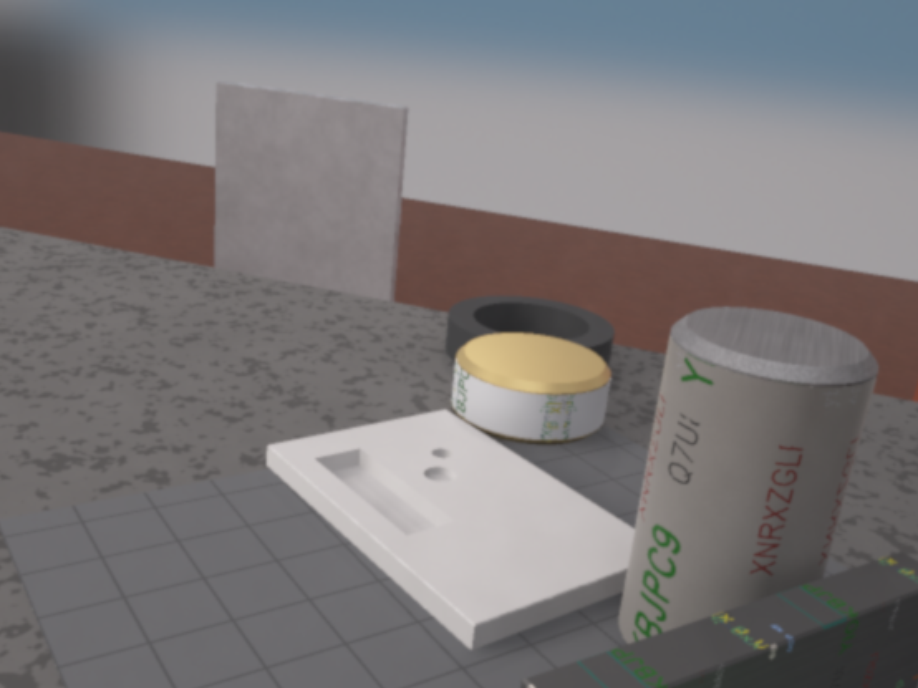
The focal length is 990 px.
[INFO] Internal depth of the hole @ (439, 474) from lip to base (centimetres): 0.4
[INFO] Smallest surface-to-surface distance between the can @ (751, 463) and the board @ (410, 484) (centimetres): 0.8
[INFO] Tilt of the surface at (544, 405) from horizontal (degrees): 90
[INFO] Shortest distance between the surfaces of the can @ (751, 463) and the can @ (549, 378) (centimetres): 13.4
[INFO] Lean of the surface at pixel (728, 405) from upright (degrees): 0
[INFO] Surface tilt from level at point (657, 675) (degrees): 0
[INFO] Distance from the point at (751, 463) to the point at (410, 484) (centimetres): 17.7
